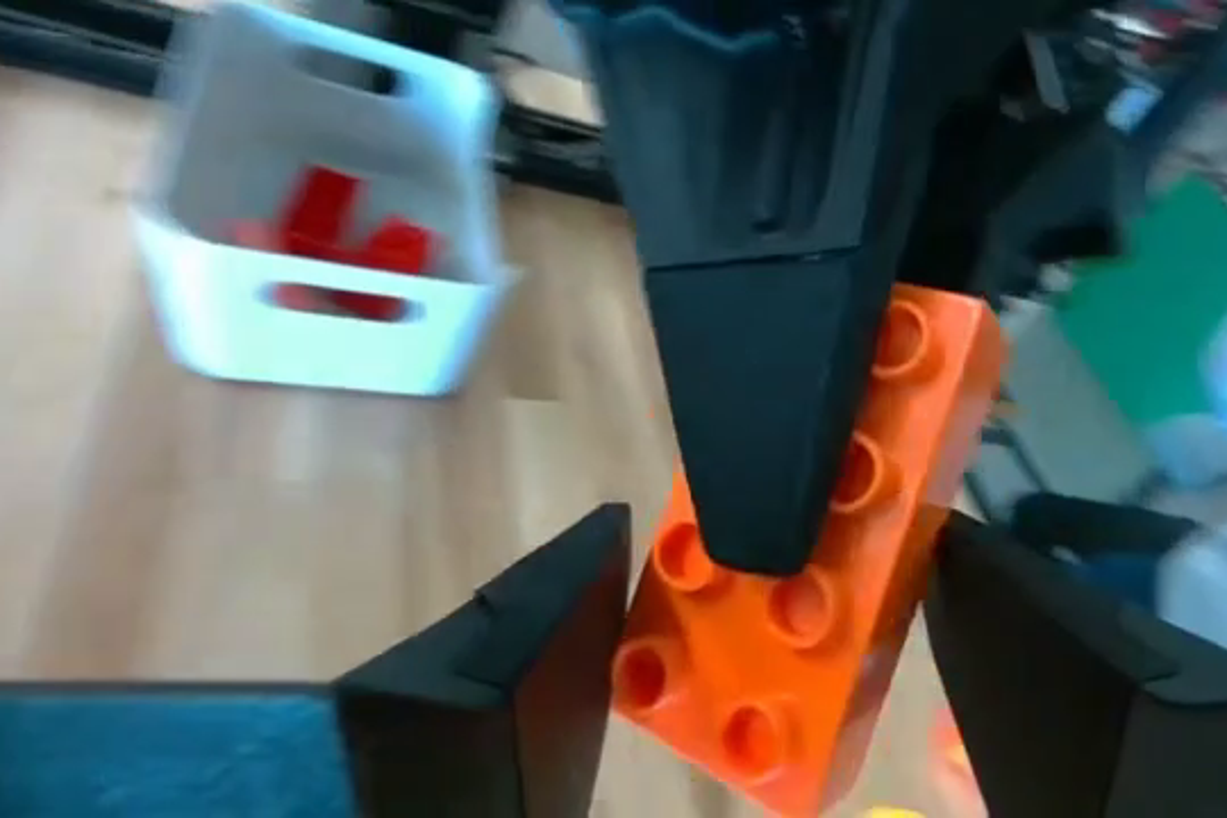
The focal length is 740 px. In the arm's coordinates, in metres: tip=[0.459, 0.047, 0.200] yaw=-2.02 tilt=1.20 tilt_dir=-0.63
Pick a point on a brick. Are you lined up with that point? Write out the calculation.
Brick: pixel (805, 616)
Where the gripper would land if lowered straight down: (782, 544)
Offset right in the image ≈ -0.004 m
Offset up in the image ≈ -0.020 m
Image right, in the arm's axes = (cos(yaw), sin(yaw)) = (cos(-2.02), sin(-2.02)) = (-0.434, -0.901)
Image up, in the arm's axes = (-sin(yaw), cos(yaw)) = (0.901, -0.434)
Move = offset right * image right + offset up * image up = -0.004 * (-0.434, -0.901) + (-0.020) * (0.901, -0.434) = (-0.016, 0.012) m
Goal = tip + move = (0.459, 0.047) + (-0.016, 0.012) = (0.443, 0.059) m
Distance to move = sqrt((-0.016)^2 + 0.012^2) = 0.02000 m
Lined up (within 0.02 m)? 0.02000 >= 0.02, so no
